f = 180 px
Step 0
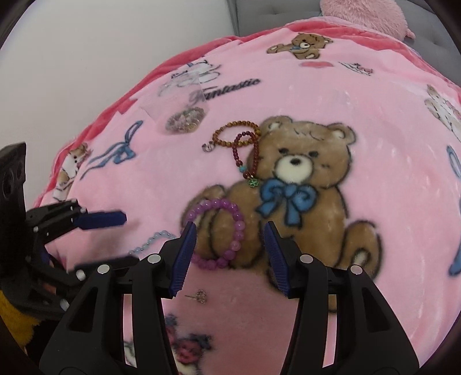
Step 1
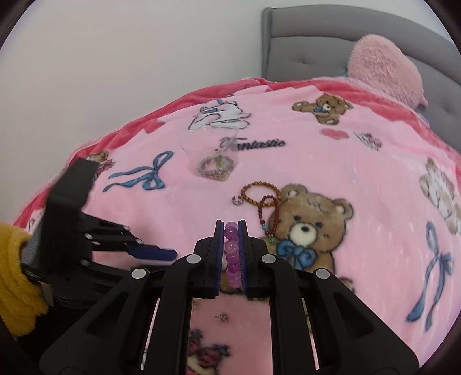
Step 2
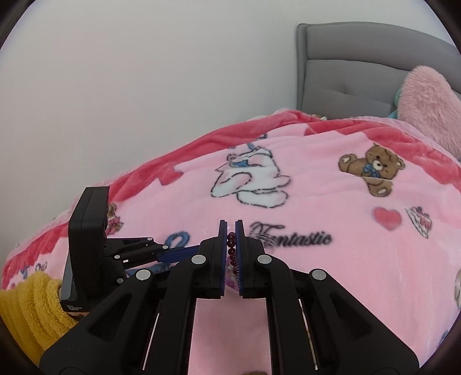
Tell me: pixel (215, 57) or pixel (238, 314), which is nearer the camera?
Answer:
pixel (238, 314)
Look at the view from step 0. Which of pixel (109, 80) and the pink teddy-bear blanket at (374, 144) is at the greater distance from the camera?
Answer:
pixel (109, 80)
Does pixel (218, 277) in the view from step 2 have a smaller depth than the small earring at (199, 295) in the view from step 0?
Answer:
yes
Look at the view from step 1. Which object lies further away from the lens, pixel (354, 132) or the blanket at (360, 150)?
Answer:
pixel (354, 132)
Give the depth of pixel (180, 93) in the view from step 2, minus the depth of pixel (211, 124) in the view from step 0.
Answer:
14.9 inches
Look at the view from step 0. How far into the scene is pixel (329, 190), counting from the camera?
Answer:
5.9 inches
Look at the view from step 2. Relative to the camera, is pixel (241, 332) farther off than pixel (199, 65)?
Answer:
no
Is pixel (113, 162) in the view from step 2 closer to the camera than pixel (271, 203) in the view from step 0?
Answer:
no
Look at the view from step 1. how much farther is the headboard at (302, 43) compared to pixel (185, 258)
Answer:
27.2 inches
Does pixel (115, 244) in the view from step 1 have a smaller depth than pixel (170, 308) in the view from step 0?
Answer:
no
